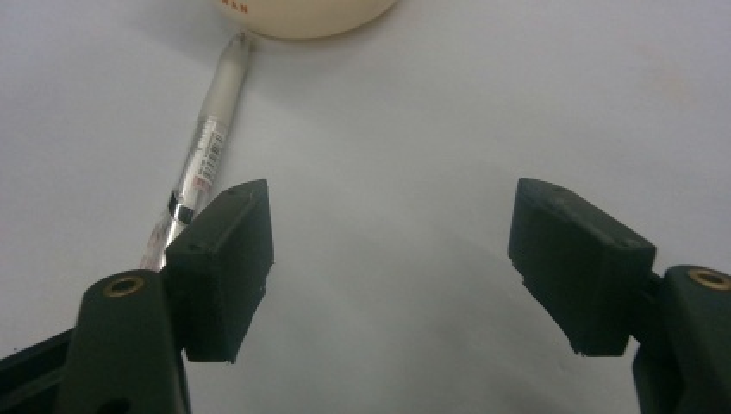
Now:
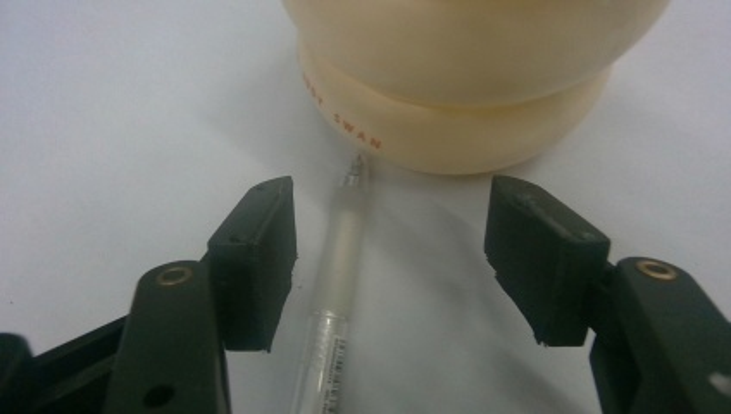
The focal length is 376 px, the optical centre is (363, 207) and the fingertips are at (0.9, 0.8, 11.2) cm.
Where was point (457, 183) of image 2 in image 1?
[320, 48]
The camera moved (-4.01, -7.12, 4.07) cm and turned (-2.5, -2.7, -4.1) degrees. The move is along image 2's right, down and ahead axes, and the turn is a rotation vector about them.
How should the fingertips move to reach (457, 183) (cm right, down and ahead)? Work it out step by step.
Same point in image 1: (320, 48)
Lens distortion: small
With the camera's turn undone = (320, 48) rotated by (2.5, 2.7, 4.1) degrees = (349, 27)
Shift in y = 27 - 183 = -156 px
Pixels from centre = 27 - 207 = -180 px
Depth = (focal length · move down - pixels from centre · move ahead) / shift = (376 · (-7.12) - (-180) · 4.07) / (-156) = (-2677.12 - (-732.6)) / (-156) = -1944.52 / (-156) = 12.5 cm
Right of the camera = (x - centre x) · depth / focal length = (457 - 363) · 12.5 / 376 = 3.1 cm
Down from the camera = (y - centre y) · depth / focal length = (183 - 207) · 12.5 / 376 = -0.8 cm
From the fingertips = (right, down, depth) - fingertips = (3.1, -0.8, 12.5) - (0.9, 0.8, 11.2) = (2.2, -1.6, 1.3) cm
Between the fingers? no
